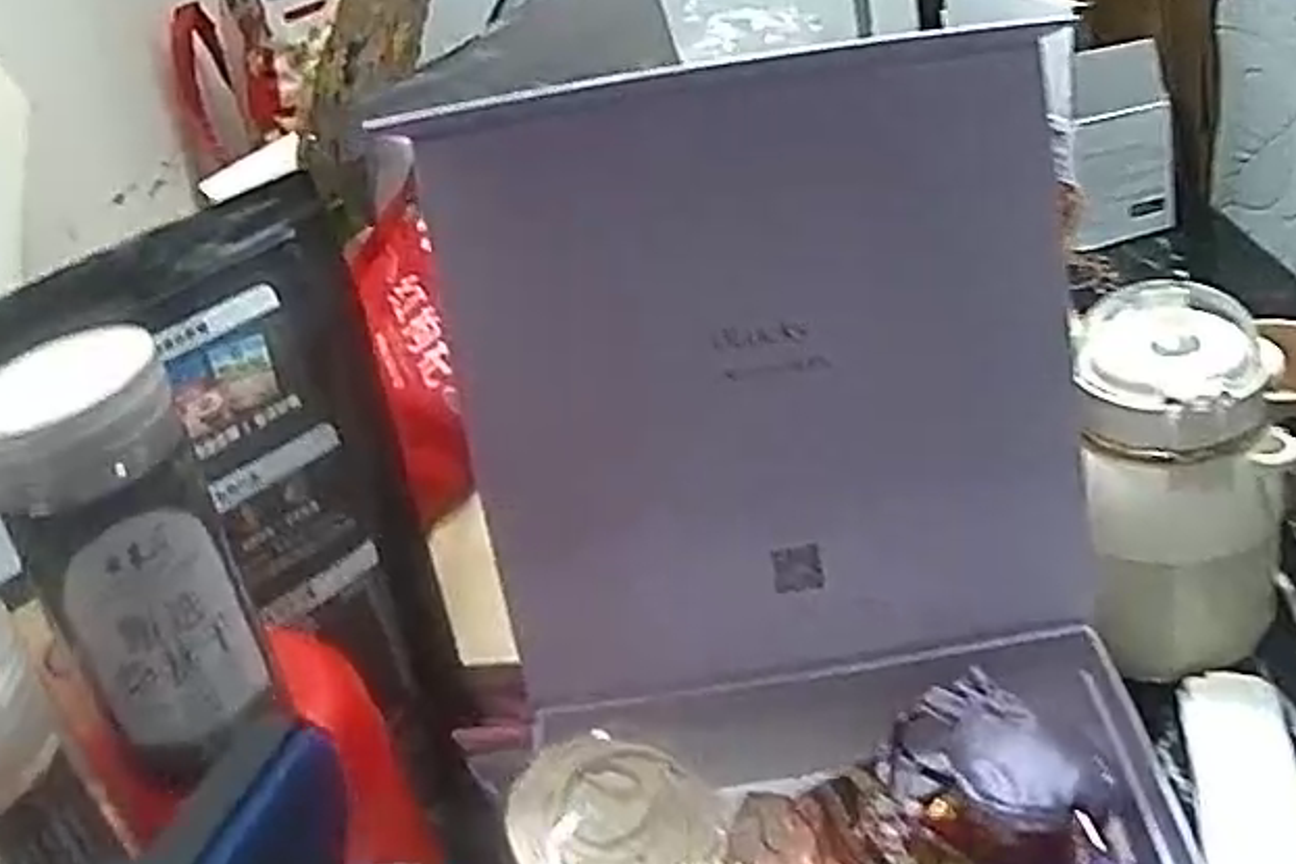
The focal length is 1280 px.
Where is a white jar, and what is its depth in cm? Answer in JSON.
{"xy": [1192, 469], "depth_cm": 47.7}
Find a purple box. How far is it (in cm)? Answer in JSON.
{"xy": [753, 309], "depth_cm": 44.9}
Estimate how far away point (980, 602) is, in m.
0.48
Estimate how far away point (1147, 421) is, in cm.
47.3
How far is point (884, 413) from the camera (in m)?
0.46
